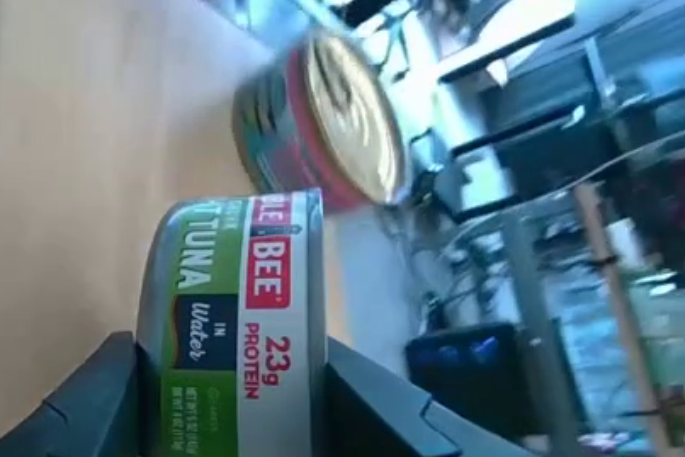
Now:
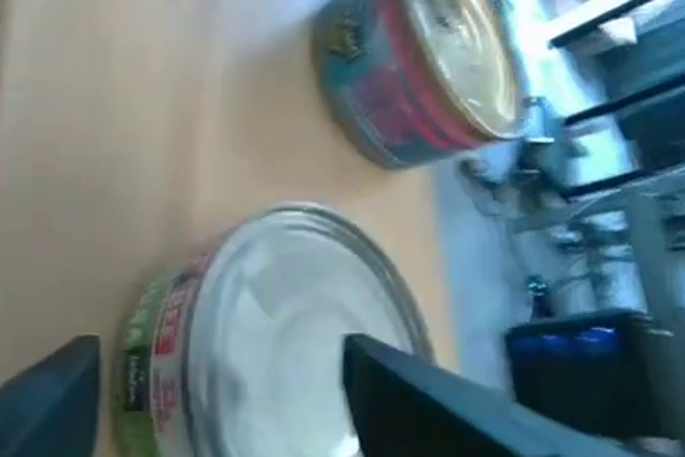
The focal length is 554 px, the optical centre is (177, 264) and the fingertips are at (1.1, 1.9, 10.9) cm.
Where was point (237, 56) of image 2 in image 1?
[173, 124]
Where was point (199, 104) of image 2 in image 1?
[145, 167]
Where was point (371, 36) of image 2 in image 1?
[281, 117]
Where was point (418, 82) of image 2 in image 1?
[317, 157]
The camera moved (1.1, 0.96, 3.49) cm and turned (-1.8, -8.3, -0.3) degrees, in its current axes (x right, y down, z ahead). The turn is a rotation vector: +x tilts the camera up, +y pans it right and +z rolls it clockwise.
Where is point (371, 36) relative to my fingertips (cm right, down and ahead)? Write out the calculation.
Match in image 1: (281, 117)
Lens distortion: small
Without the rotation = (281, 117) rotated by (1.8, 8.3, 0.3) degrees = (369, 93)
Disparity in y = 93 - 36 = 57 px
Pixels from centre = 93 - 264 = -171 px
Depth = (focal length × move down - pixels from centre × move ahead) / disparity = (554 × 0.96 - (-171) × 3.49) / 57 = (531.84 - (-596.79)) / 57 = 1128.63 / 57 = 19.8 cm
Right of the camera = (x - centre x) × depth / focal length = (371 - 177) × 19.8 / 554 = 6.9 cm
Down from the camera = (y - centre y) × depth / focal length = (36 - 264) × 19.8 / 554 = -8.1 cm
From the fingertips = (right, down, depth) - fingertips = (6.9, -8.1, 19.8) - (1.1, 1.9, 10.9) = (5.8, -10.0, 8.9) cm
Between the fingers? no
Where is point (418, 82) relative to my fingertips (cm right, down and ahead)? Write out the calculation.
Match in image 1: (317, 157)
Lens distortion: small
Without the rotation = (317, 157) rotated by (1.8, 8.3, 0.3) degrees = (408, 134)
Disparity in y = 134 - 82 = 52 px
Pixels from centre = 134 - 264 = -130 px
Depth = (focal length × move down - pixels from centre × move ahead) / disparity = (554 × 0.96 - (-130) × 3.49) / 52 = (531.84 - (-453.7)) / 52 = 985.54 / 52 = 19.0 cm
Right of the camera = (x - centre x) × depth / focal length = (418 - 177) × 19.0 / 554 = 8.3 cm
Down from the camera = (y - centre y) × depth / focal length = (82 - 264) × 19.0 / 554 = -6.2 cm
From the fingertips = (right, down, depth) - fingertips = (8.3, -6.2, 19.0) - (1.1, 1.9, 10.9) = (7.2, -8.1, 8.1) cm
Between the fingers? no
